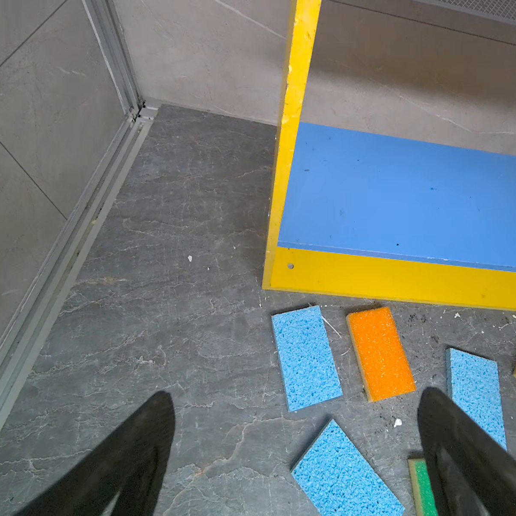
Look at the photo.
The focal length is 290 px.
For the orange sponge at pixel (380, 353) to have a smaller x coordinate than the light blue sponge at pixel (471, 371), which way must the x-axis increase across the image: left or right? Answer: right
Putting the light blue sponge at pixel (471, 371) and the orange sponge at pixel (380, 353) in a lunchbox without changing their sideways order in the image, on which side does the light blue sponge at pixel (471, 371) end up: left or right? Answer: right
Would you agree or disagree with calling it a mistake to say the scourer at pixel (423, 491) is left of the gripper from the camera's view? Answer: agree
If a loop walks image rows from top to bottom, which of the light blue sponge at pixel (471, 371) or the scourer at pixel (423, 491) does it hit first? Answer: the light blue sponge
